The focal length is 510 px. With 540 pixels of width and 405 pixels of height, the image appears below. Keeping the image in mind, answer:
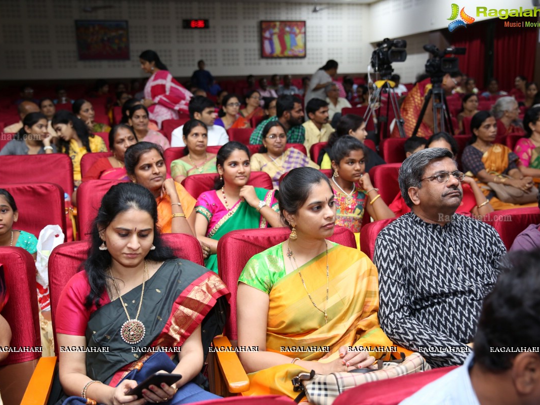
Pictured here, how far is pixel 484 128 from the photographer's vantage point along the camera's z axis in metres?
3.62

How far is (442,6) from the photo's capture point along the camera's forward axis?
29.3 feet

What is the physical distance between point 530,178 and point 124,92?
5.88 metres

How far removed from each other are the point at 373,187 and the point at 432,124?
2.15 metres

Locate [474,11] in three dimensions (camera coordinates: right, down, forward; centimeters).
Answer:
(338, -316, 848)

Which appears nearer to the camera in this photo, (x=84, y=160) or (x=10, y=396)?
(x=10, y=396)

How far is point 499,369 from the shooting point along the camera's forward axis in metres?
0.71

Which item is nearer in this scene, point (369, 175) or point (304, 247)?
point (304, 247)

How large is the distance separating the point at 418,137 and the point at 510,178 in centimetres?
80

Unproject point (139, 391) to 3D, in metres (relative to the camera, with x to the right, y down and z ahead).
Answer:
(-0.32, 0.46, 1.25)

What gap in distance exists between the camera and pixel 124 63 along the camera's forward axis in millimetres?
10781

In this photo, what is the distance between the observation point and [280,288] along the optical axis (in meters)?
1.55

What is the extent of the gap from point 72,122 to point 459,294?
10.3 feet

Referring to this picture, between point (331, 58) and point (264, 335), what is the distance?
1130cm

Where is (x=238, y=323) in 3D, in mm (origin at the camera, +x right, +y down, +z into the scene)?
(-95, 361, 1524)

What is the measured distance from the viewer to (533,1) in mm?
7117

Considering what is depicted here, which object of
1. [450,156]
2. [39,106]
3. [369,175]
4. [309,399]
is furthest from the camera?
[39,106]

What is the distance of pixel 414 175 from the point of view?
5.66 ft

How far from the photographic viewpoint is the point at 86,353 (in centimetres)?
143

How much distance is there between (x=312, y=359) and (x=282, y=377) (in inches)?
6.8

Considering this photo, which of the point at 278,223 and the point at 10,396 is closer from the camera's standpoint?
the point at 10,396

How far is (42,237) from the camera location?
2.25 metres

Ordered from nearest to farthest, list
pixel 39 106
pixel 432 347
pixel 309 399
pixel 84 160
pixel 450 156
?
pixel 309 399
pixel 432 347
pixel 450 156
pixel 84 160
pixel 39 106
